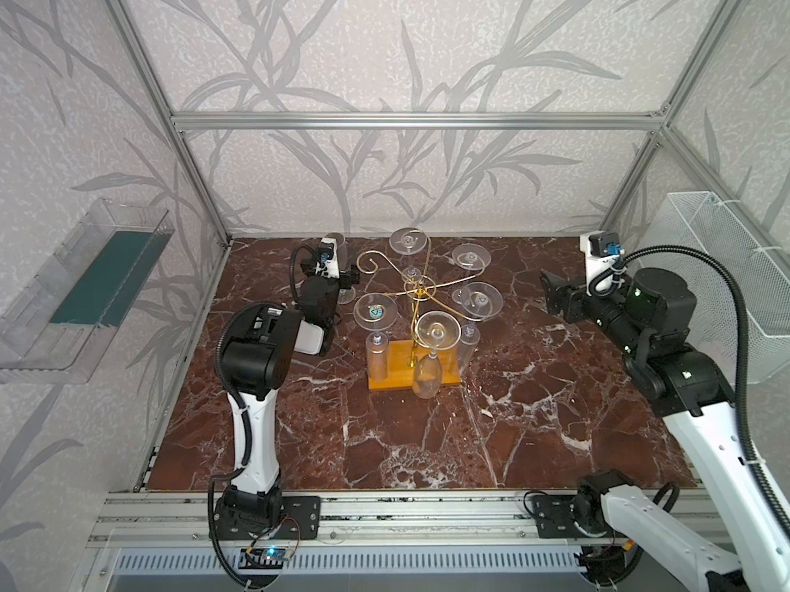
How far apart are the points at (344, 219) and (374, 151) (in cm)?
26.6
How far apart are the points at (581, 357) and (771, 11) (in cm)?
76.7
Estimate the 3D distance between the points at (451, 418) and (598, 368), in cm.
38.6
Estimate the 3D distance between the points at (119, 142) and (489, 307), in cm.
81.6
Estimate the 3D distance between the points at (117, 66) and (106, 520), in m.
0.90
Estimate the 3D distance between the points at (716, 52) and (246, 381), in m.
1.11
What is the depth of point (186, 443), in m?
0.84
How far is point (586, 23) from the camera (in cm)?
82.8
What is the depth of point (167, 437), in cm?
85.7
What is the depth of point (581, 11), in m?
0.81
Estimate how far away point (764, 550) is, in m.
0.38
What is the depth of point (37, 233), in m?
0.63
